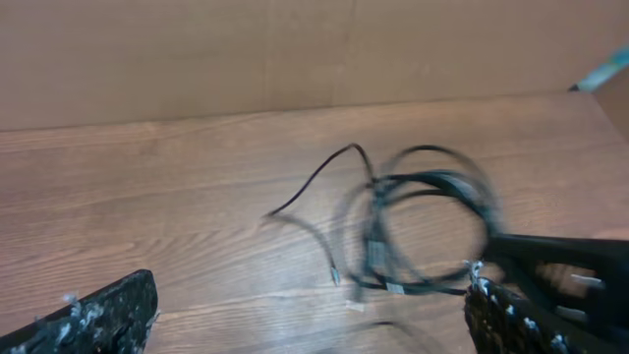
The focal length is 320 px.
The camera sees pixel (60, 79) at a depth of 0.528 meters.
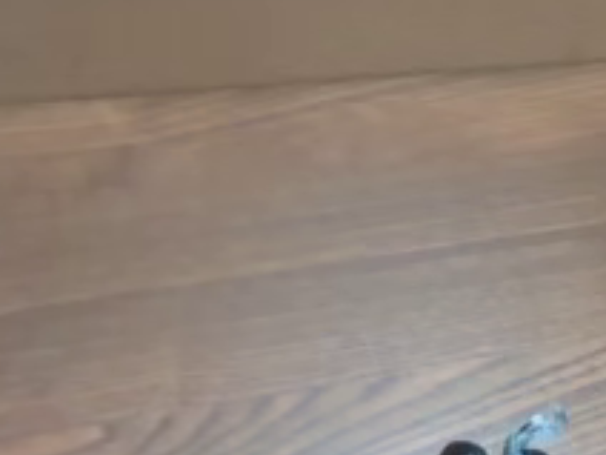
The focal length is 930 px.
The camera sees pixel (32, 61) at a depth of 0.707 meters.
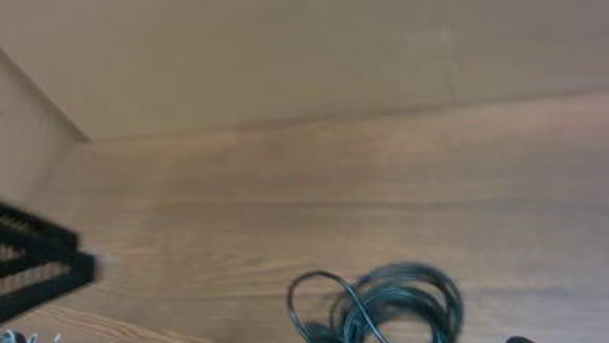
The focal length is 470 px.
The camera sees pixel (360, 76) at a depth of 0.659 meters.
